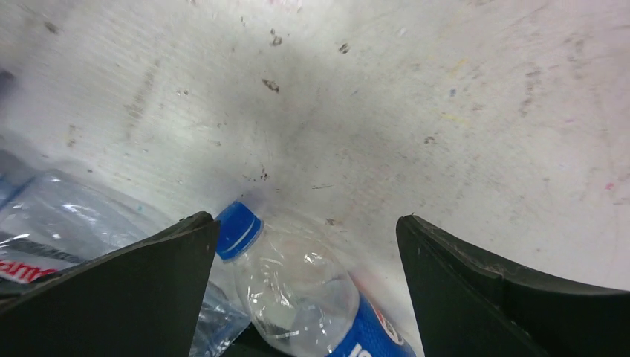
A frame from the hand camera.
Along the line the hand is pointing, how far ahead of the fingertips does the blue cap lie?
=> 12 mm.
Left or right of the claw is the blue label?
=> Right.
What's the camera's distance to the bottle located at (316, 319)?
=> 184 mm.
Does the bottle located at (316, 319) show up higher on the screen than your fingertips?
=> No.
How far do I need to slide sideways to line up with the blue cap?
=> Left 36 mm.
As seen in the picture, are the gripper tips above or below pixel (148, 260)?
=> Above.
